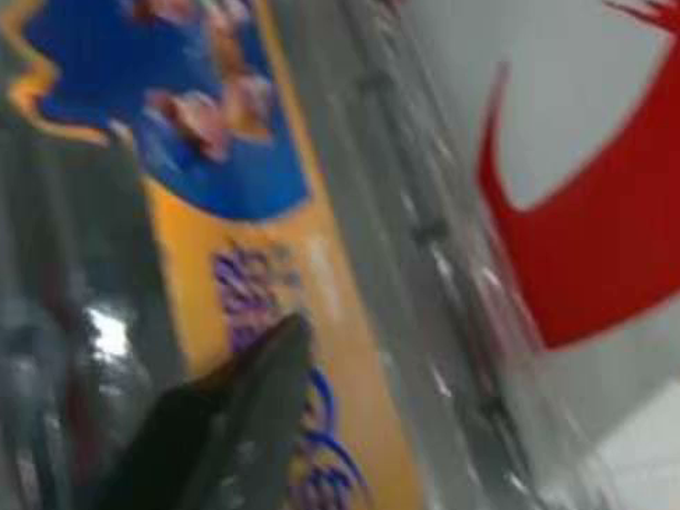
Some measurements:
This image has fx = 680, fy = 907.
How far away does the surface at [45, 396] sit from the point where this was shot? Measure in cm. 14.2
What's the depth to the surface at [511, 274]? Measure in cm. 26.9
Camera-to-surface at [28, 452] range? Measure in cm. 13.6
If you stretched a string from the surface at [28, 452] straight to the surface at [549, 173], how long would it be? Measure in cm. 19.5
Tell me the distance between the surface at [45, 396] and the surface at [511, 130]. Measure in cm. 20.1
